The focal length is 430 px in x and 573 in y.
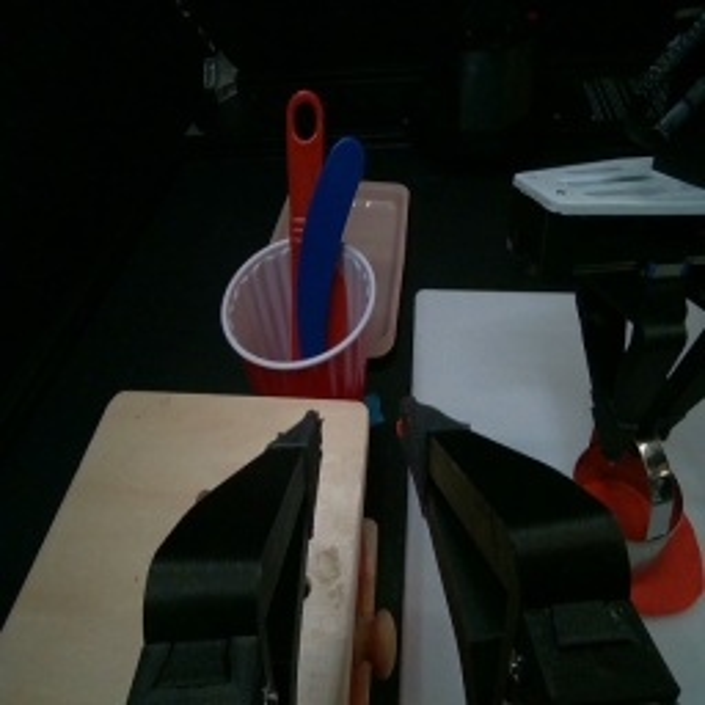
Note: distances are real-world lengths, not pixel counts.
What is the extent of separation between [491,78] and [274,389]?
394 mm

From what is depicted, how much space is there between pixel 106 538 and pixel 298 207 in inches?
7.26

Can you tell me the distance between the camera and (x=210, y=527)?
0.080 metres

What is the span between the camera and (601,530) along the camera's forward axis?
7.3 centimetres

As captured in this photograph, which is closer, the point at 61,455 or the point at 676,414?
the point at 676,414

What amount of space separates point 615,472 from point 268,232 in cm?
38.3

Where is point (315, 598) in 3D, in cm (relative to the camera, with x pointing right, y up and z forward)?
(-1.6, -7.1, 16.9)

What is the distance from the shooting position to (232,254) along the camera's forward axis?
475 mm

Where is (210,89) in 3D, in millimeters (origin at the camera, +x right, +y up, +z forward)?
(-226, 315, 667)

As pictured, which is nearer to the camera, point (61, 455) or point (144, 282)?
point (61, 455)

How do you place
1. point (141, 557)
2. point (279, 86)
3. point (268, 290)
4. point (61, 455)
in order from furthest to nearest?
point (279, 86), point (61, 455), point (268, 290), point (141, 557)

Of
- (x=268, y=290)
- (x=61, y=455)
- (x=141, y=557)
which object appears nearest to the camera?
(x=141, y=557)

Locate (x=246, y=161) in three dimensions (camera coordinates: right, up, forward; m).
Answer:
(-0.148, 0.201, 0.582)

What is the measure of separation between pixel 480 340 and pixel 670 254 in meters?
0.189

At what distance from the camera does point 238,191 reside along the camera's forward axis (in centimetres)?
54.2

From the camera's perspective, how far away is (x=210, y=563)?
0.072 meters

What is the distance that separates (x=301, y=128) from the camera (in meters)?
0.606

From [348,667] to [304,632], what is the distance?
0.063 ft

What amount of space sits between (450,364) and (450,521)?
0.816 ft

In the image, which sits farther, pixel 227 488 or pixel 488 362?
pixel 488 362

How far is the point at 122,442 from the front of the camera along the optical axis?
0.221 metres

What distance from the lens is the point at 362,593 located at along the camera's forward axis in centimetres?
25.6

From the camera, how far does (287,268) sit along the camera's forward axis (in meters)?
0.306
